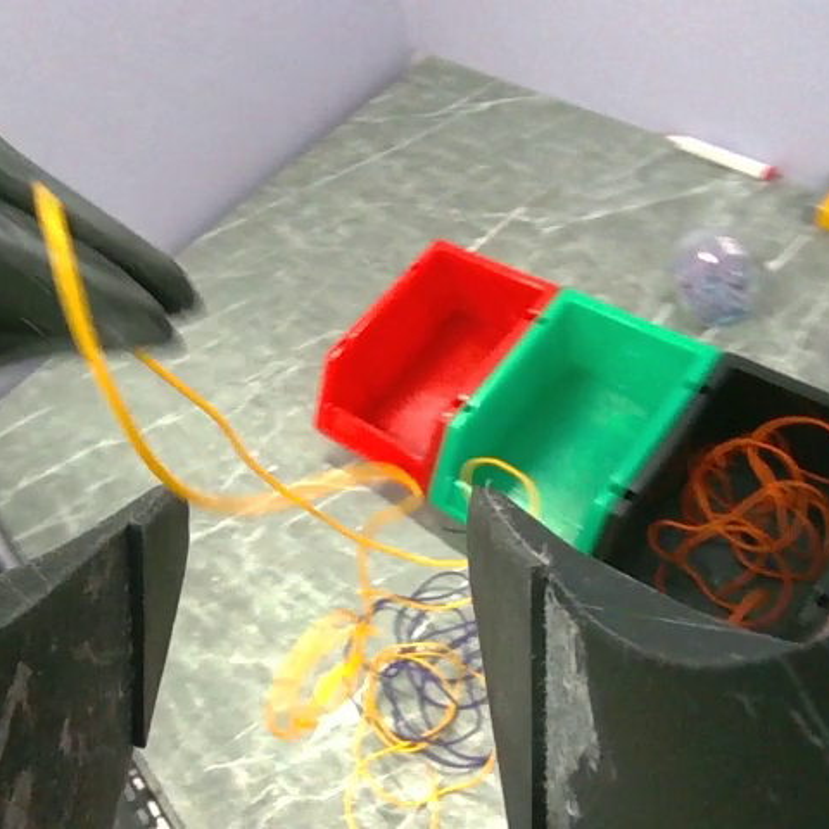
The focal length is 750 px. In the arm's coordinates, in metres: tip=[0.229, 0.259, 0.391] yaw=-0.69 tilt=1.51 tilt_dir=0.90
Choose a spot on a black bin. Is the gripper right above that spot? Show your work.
Black bin: at (752, 396)
Going straight down, the gripper lands at: (519, 809)
Gap right in the picture: about 0.181 m
Gap up in the picture: about 0.218 m
Picture right, in the arm's axes = (cos(yaw), sin(yaw)) = (cos(-0.69), sin(-0.69)) = (0.771, -0.637)
Picture up, in the arm's axes = (-sin(yaw), cos(yaw)) = (0.637, 0.771)
Move = gap right * picture right + gap up * picture up = 0.181 * (0.771, -0.637) + 0.218 * (0.637, 0.771) = (0.278, 0.053) m
Target = tip + move = (0.229, 0.259) + (0.278, 0.053) = (0.507, 0.312) m
Length of the move = sqrt(0.278^2 + 0.053^2) = 0.283 m
Lined up (within 0.02 m)? 0.283 >= 0.02, so no
